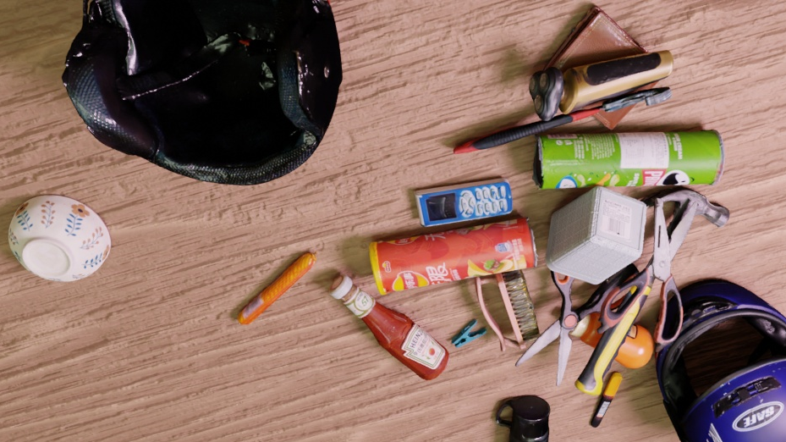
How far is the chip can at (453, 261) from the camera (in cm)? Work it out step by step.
Edge pixels: (371, 269), (533, 240)
Real size across the line of sight ≈ 22.0 cm
Size in the image = √((533 − 371)² + (269 − 240)²) = 165 px
Focal length ≈ 780 px
Depth = focal length × real size / size in the image = 780 × 22.0 / 165 = 104.0 cm
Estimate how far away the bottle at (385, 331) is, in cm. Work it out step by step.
Edge pixels: (334, 281), (443, 371)
Real size across the line of sight ≈ 20.1 cm
Size in the image = √((443 − 334)² + (371 − 281)²) = 141 px
Depth = focal length × real size / size in the image = 780 × 20.1 / 141 = 111.2 cm
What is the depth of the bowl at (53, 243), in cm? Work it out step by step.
Edge pixels: (8, 240), (111, 240)
Real size across the line of sight ≈ 12.8 cm
Size in the image = 111 − 8 = 103 px
Depth = focal length × real size / size in the image = 780 × 12.8 / 103 = 96.9 cm
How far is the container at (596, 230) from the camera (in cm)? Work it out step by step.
Edge pixels: (548, 235), (644, 235)
Real size across the line of sight ≈ 12.4 cm
Size in the image = 644 − 548 = 96 px
Depth = focal length × real size / size in the image = 780 × 12.4 / 96 = 100.8 cm
